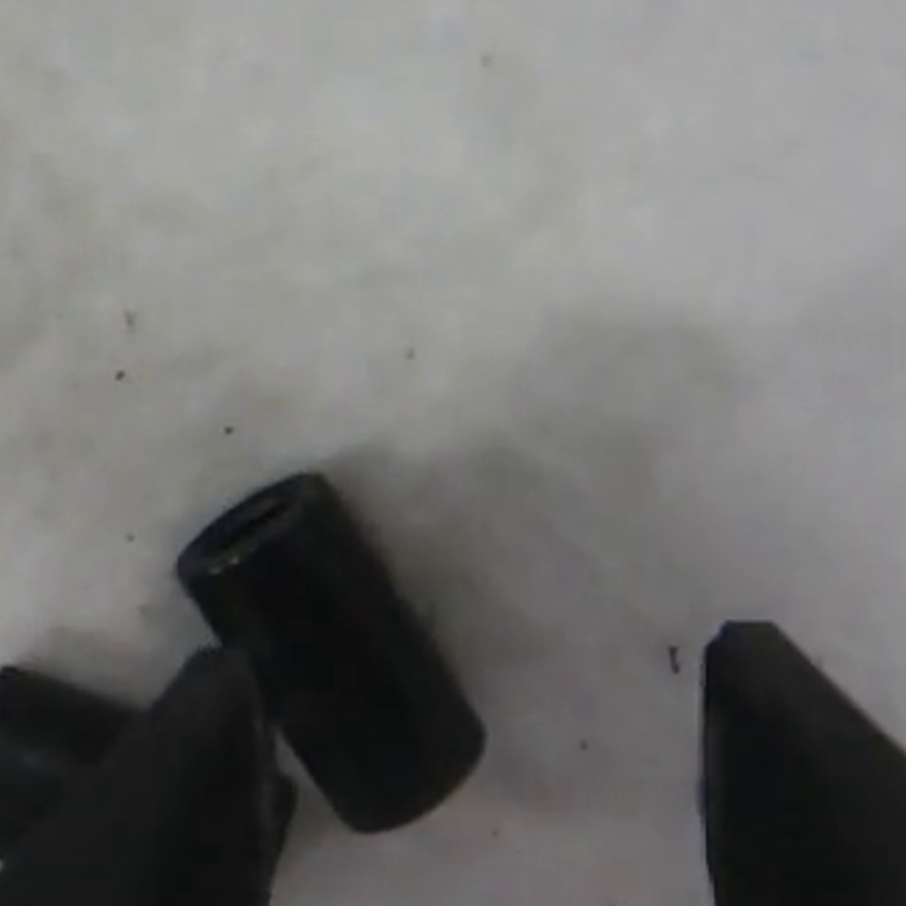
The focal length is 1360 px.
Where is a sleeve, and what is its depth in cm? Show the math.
Pixel: (334, 651)
Opposite edges: (236, 503), (437, 804)
Apparent size = √((437 − 236)² + (804 − 503)²) = 362 px
Real size ≈ 3.7 cm
Depth = focal length × real size ÷ apparent size = 1360 × 3.7 ÷ 362 = 13.9 cm
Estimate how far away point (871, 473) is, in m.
0.151
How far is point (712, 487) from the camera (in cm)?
14.9
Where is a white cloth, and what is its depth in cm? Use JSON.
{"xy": [415, 43], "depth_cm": 13.6}
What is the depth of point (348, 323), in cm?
14.2
